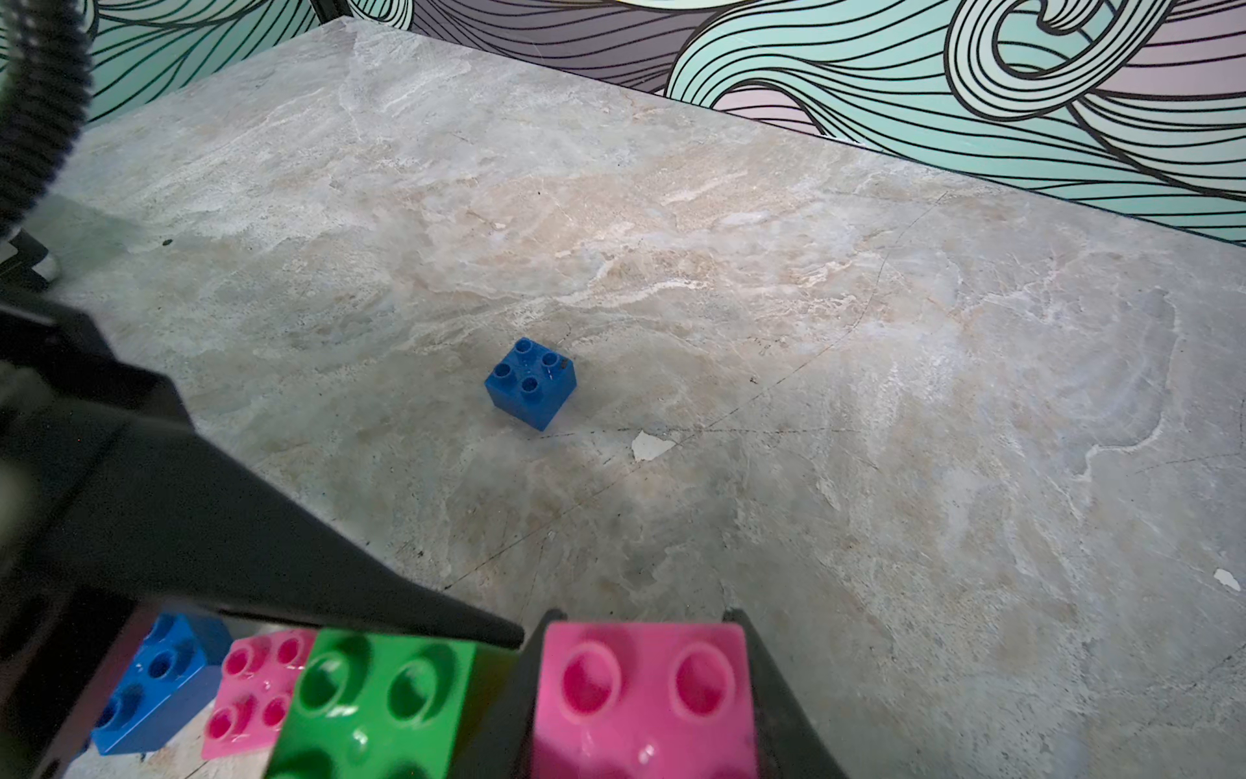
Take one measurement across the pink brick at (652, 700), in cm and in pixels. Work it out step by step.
Physical span: about 3.2 cm
Edges: (537, 700), (751, 700)
Apparent span = 751 - 537 = 214 px
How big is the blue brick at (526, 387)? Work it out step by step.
Physical span: about 3.6 cm
Edges: (508, 413), (554, 351)
Apparent span = sqrt((554 - 508)^2 + (413 - 351)^2) = 77 px
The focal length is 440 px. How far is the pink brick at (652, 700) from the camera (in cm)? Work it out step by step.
Distance from the camera = focal length * physical span / apparent span = 440 * 3.2 / 214 = 6.6 cm
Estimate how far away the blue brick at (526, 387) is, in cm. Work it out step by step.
Distance from the camera = focal length * physical span / apparent span = 440 * 3.6 / 77 = 20.6 cm
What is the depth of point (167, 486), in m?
0.065
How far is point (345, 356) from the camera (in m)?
0.243
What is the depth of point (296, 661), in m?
0.143
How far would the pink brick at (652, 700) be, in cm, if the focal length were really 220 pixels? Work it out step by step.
Distance from the camera = focal length * physical span / apparent span = 220 * 3.2 / 214 = 3.3 cm
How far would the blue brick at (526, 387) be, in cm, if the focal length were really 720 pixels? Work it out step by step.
Distance from the camera = focal length * physical span / apparent span = 720 * 3.6 / 77 = 33.7 cm
